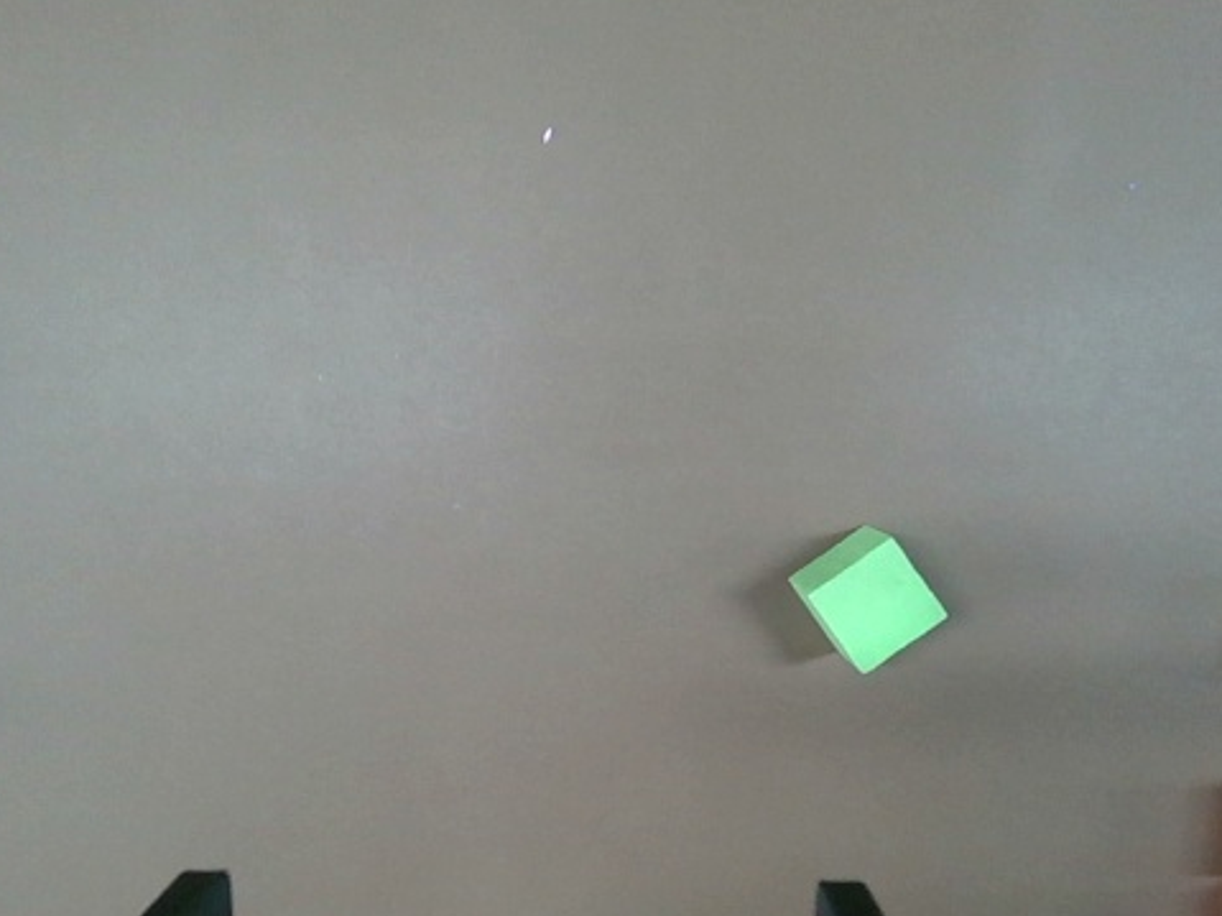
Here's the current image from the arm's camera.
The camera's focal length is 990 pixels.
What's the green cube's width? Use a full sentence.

The green cube is approximately 6.4 centimetres in width.

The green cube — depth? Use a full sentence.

From where the picture was taken, the green cube is about 57.9 centimetres away.

